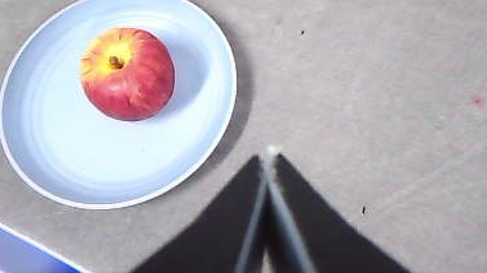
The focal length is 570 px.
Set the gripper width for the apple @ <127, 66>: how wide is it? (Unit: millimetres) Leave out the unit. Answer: 70
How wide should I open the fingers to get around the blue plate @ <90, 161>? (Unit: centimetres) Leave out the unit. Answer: 19.8
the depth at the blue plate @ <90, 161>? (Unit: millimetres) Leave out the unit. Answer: 470
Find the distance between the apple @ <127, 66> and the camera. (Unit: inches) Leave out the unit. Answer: 17.1
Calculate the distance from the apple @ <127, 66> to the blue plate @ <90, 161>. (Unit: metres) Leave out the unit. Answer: 0.094
